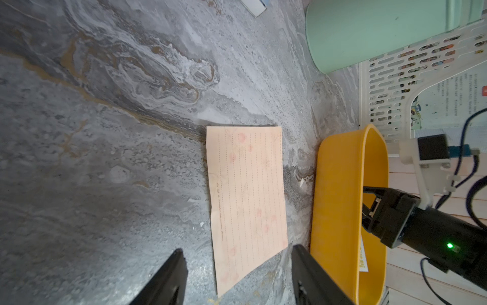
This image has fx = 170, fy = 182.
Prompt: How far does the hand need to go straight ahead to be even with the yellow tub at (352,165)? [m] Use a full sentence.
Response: The fingertips would draw even with the yellow tub at (352,165) after a forward move of 0.126m.

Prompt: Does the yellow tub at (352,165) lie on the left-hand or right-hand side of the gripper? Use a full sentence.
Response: Horizontally, the yellow tub at (352,165) is offset from the gripper to the right.

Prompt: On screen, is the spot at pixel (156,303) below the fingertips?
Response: Yes.

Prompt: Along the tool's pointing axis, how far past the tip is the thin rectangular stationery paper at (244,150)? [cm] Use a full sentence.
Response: For the fingertips to be even with the thin rectangular stationery paper at (244,150), the arm must advance 8.8cm.

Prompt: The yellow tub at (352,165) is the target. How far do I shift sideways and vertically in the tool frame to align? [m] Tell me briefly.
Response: You'd move 0.144m to the right and 0.020m down.

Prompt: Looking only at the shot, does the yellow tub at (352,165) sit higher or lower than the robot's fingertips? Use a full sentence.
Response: In the shot, the yellow tub at (352,165) appears higher than the robot's fingertips.

